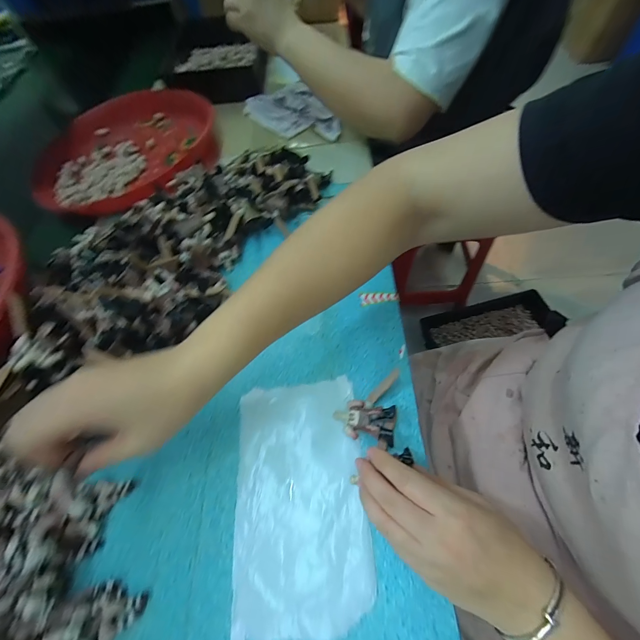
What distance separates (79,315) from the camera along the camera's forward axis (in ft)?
0.986

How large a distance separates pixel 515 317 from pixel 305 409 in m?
1.081

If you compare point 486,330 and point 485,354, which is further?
point 486,330

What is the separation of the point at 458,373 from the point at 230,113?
2.032 feet

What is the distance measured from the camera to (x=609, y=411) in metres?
0.190

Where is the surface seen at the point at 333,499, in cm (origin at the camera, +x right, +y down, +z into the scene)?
(1.3, 16.4, 26.6)

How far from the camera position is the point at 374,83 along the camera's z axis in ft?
1.221

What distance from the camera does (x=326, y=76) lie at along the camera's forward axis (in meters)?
0.413

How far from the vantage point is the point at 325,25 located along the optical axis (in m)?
0.708

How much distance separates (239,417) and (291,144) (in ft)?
1.523

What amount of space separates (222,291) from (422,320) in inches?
34.81

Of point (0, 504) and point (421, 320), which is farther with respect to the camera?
point (421, 320)

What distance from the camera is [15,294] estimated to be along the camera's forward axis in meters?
0.280

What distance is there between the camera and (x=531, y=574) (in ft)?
0.633

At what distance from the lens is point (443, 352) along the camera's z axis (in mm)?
498

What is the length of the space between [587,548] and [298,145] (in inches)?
24.13

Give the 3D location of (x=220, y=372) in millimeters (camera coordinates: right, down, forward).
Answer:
(-74, 39, 215)

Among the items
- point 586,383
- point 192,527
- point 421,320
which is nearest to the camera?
point 586,383

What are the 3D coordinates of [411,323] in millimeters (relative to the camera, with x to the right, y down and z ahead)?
(329, 12, 1048)

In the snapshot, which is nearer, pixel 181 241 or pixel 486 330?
pixel 181 241

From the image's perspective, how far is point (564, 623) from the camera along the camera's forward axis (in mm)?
187

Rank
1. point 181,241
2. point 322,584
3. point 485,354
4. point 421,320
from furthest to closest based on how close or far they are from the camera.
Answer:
1. point 421,320
2. point 485,354
3. point 181,241
4. point 322,584

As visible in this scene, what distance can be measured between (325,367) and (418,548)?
173 millimetres
